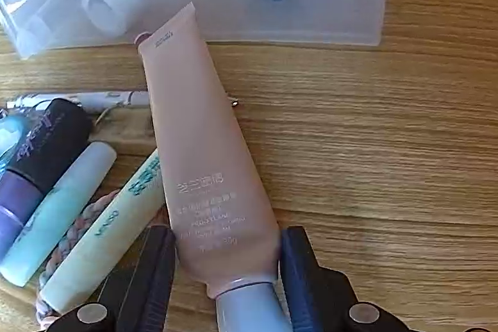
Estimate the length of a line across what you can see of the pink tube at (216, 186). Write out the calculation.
Physical size: about 3.1 cm
Edge pixels: (166, 200), (259, 176)
Size in the image = sqrt((259 - 166)^2 + (200 - 176)^2) = 96 px
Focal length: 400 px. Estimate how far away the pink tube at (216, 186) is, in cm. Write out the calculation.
Distance = focal length * physical size / size in the image = 400 * 3.1 / 96 = 12.9 cm
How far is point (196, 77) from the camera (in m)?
0.149
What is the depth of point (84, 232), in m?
0.145
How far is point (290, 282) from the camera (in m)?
0.098
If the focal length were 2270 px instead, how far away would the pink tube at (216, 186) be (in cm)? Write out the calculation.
Distance = focal length * physical size / size in the image = 2270 * 3.1 / 96 = 73.3 cm
